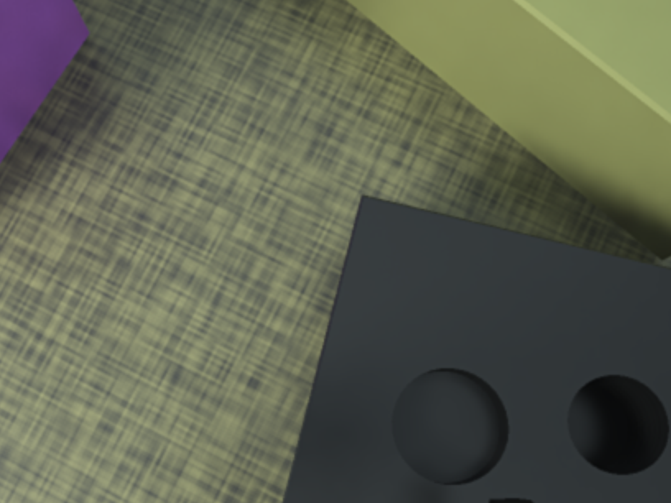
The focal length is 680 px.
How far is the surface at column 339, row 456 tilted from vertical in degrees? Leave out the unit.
90
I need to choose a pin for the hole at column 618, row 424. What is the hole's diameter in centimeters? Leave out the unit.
1.8
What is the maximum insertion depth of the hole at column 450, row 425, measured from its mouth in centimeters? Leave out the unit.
0.6
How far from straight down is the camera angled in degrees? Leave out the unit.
16
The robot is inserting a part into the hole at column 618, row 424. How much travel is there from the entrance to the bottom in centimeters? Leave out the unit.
1.5
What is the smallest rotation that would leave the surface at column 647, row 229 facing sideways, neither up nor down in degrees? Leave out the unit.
0
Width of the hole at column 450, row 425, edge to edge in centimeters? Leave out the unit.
2.1
